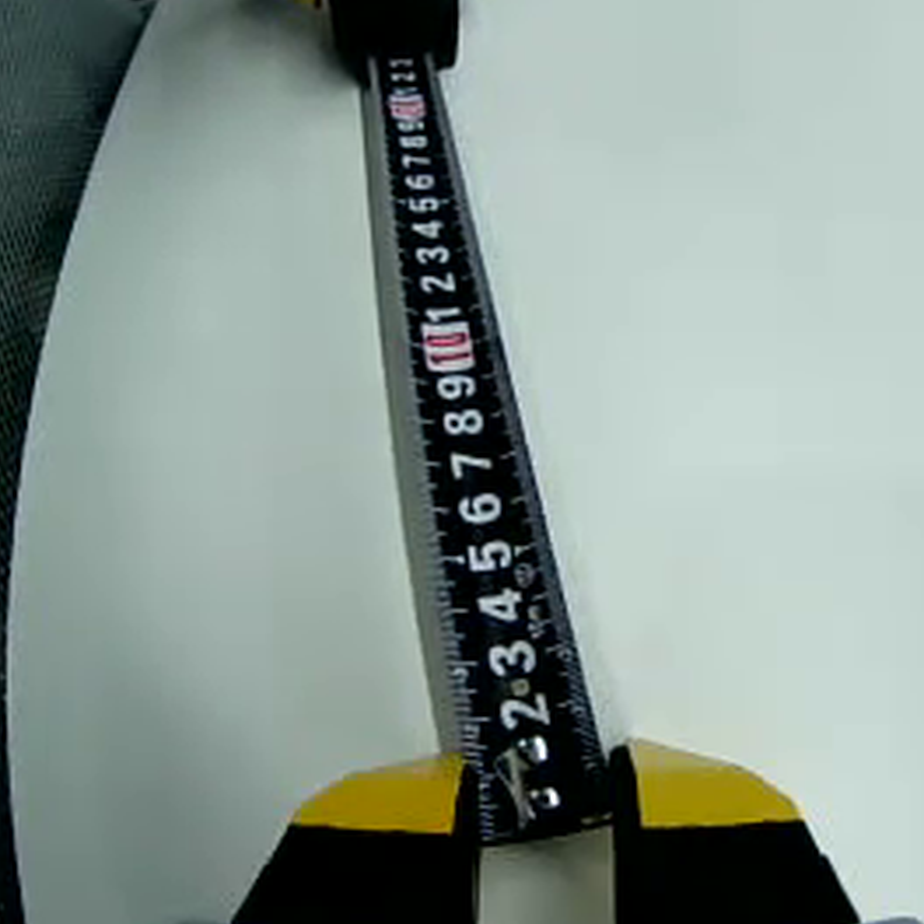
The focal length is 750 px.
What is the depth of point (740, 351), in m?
0.174
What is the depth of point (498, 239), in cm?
19.7
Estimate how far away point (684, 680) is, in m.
0.133
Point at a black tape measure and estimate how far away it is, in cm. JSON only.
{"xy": [484, 572], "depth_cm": 13.8}
